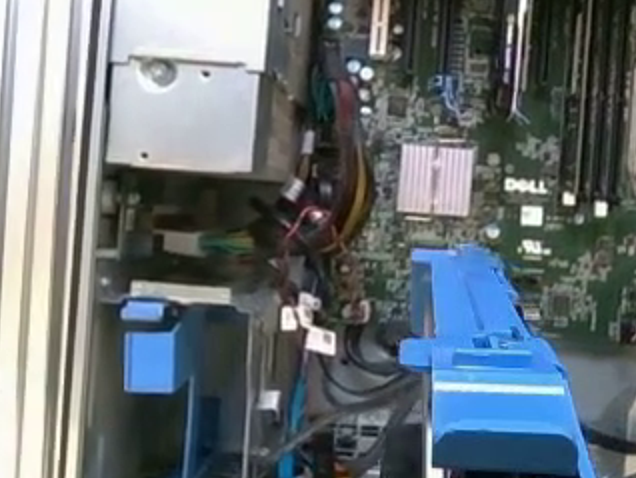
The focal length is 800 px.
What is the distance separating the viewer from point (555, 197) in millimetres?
475

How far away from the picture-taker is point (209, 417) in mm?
433

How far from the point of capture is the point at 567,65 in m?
0.470

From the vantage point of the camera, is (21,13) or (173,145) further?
(21,13)

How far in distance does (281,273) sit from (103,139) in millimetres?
129

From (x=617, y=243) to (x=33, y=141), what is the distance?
378 mm

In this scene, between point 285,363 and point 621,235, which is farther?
point 621,235

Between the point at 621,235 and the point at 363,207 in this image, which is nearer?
the point at 363,207

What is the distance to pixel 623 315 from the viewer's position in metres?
0.476

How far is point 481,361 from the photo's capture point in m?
0.126

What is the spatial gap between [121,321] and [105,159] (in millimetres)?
76

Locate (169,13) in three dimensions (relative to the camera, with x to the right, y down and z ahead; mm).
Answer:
(-63, -97, 345)

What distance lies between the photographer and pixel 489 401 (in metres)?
0.112

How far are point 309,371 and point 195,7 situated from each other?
20.7 centimetres

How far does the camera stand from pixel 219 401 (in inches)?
17.42

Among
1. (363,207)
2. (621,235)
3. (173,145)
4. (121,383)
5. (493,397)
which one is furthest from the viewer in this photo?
(621,235)

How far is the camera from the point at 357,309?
1.594 ft

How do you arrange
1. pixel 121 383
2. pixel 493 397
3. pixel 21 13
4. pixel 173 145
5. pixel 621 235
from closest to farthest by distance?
pixel 493 397 < pixel 173 145 < pixel 121 383 < pixel 621 235 < pixel 21 13

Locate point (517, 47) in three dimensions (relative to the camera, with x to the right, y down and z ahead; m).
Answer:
(0.104, -0.101, 0.404)

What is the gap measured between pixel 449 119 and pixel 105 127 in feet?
0.705

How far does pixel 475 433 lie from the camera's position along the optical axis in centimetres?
10.6

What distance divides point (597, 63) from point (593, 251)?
116mm

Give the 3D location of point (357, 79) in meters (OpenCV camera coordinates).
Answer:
(0.024, -0.098, 0.483)
